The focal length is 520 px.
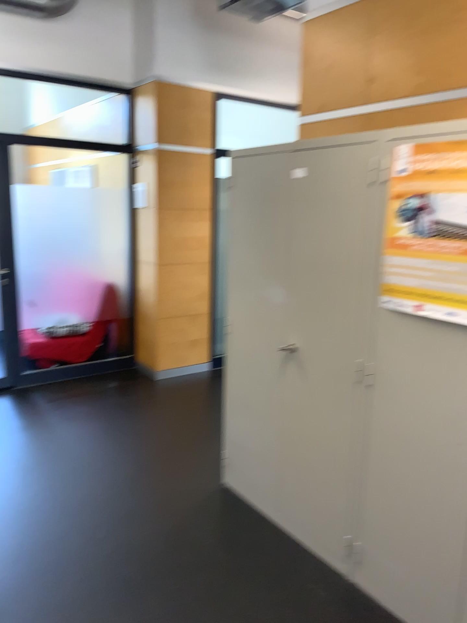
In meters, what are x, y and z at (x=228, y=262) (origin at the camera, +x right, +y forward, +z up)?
(-0.02, 2.72, 0.22)

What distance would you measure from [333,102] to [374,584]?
228cm

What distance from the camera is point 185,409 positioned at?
13.8 ft

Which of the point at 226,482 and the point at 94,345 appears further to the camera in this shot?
the point at 94,345

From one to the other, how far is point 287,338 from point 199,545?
3.56 ft

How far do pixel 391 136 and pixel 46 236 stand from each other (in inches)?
137

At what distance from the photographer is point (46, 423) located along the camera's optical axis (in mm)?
3824

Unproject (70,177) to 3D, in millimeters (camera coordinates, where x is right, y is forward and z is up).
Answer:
(-1447, 4617, 1133)

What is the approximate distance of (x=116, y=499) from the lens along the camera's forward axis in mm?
2861

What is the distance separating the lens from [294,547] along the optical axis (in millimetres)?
2475

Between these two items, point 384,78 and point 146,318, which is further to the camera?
point 146,318

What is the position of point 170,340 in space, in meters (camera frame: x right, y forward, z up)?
(-0.59, 4.93, -0.34)

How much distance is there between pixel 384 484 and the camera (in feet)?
6.67

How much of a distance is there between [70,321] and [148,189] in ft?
4.60

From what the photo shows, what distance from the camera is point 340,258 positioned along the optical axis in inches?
83.3

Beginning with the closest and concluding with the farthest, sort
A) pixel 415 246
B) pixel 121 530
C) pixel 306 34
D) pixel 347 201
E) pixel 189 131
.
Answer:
pixel 415 246 → pixel 347 201 → pixel 121 530 → pixel 306 34 → pixel 189 131

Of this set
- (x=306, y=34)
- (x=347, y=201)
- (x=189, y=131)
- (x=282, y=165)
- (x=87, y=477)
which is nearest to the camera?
(x=347, y=201)

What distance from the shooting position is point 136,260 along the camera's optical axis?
4836mm

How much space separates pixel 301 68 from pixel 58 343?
3180 mm

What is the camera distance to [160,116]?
452 centimetres

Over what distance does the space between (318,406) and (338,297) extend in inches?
20.0

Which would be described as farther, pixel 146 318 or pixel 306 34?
pixel 146 318

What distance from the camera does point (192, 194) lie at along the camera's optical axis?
4.84 metres
